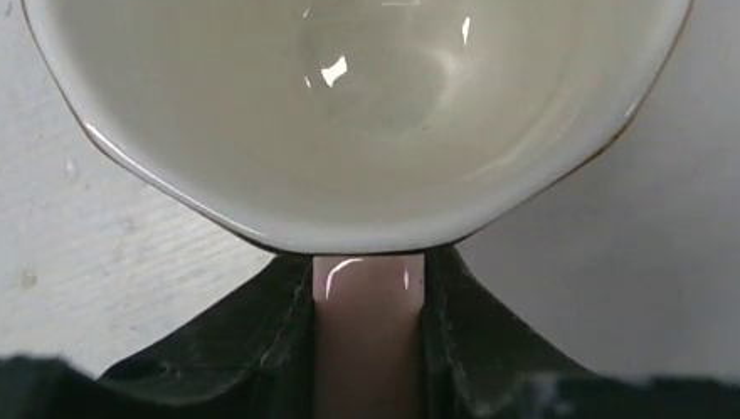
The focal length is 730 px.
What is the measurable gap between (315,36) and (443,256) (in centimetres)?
4.8

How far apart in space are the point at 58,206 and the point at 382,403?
0.139 meters

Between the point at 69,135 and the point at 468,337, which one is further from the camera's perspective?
the point at 69,135

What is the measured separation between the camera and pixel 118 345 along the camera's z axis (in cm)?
20.5

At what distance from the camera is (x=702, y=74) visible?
0.183m

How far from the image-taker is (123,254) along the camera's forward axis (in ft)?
0.672

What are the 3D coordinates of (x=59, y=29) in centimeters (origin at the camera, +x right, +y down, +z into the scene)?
(-3.8, -2.2, 8.9)

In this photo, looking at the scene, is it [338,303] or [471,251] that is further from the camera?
[471,251]

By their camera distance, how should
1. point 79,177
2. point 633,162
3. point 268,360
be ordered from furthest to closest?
point 79,177, point 633,162, point 268,360

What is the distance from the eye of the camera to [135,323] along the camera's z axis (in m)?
0.205

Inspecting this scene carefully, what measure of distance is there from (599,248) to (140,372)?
0.459 feet

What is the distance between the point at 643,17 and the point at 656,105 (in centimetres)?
10.7

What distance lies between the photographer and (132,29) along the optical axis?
102mm

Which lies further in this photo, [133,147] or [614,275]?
[614,275]

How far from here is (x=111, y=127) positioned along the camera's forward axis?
87mm

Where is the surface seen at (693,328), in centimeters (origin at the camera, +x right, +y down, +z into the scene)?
(8.3, 3.0, 18.4)

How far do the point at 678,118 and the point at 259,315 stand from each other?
0.444ft

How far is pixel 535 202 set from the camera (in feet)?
0.619

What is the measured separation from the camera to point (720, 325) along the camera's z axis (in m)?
0.183

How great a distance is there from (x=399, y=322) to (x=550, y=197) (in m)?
0.096

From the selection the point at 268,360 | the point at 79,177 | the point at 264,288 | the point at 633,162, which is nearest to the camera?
the point at 268,360

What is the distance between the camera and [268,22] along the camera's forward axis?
12.6 cm

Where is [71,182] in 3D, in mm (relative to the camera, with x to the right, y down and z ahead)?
(-83, -8, 207)
